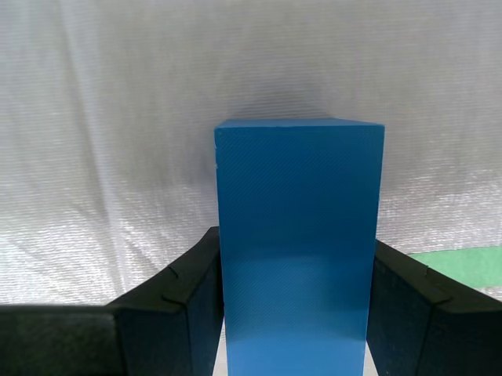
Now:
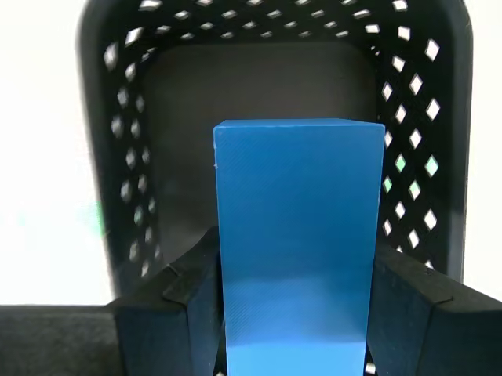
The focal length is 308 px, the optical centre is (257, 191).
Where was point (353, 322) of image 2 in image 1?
moved
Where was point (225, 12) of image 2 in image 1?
out of view
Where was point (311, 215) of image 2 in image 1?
moved
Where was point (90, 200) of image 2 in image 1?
out of view
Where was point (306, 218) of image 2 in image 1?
moved
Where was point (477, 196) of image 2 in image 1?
out of view
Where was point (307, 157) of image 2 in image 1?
moved
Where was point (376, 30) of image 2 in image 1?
out of view
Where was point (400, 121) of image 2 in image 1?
out of view
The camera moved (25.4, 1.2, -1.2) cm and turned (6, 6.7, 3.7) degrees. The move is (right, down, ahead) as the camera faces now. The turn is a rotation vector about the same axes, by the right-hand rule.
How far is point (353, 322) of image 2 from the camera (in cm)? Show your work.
In image 1: it moved, so can't triangulate
Estimated depth: about 8.5 cm
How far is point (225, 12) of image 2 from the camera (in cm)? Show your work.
In image 1: out of view, so can't triangulate
Estimated depth: about 12.1 cm
